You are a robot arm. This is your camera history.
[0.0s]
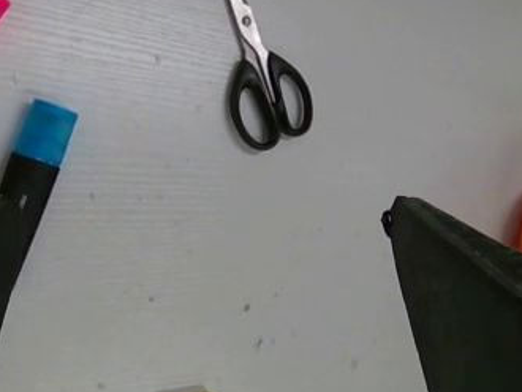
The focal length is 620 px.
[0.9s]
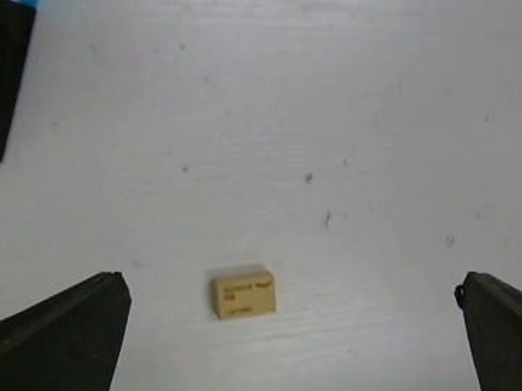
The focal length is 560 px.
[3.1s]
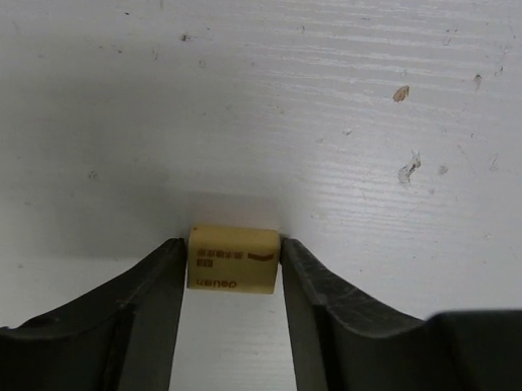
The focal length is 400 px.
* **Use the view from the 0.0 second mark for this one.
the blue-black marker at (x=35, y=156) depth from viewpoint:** 321 mm
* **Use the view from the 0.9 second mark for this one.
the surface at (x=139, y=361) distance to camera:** 307 mm
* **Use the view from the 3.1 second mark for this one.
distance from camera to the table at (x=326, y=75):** 124 mm
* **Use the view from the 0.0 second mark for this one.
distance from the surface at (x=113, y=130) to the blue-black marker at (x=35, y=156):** 55 mm
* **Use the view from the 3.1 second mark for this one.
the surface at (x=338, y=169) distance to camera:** 138 mm
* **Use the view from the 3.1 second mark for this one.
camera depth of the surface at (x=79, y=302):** 85 mm
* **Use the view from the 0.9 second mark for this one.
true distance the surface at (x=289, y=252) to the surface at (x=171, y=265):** 67 mm
